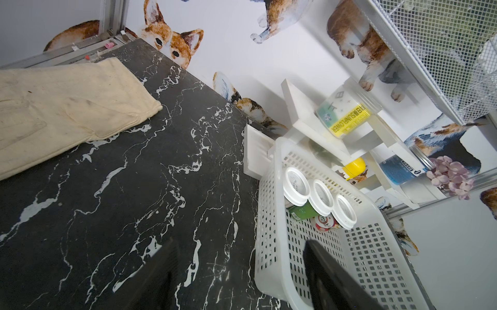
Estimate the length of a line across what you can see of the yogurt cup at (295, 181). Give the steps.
Physical size ≈ 7.0 cm
Edges: (294, 168), (298, 205)
Apparent size = √((298 − 294)² + (205 − 168)²) = 37 px
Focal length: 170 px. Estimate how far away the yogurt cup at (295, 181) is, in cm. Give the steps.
Distance from the camera = focal length × physical size / apparent size = 170 × 7.0 / 37 = 32.2 cm
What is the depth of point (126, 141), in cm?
26.6
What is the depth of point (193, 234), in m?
0.25
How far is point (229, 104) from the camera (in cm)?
50.6
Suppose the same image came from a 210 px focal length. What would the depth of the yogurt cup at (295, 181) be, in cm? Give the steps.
Distance from the camera = focal length × physical size / apparent size = 210 × 7.0 / 37 = 39.7 cm
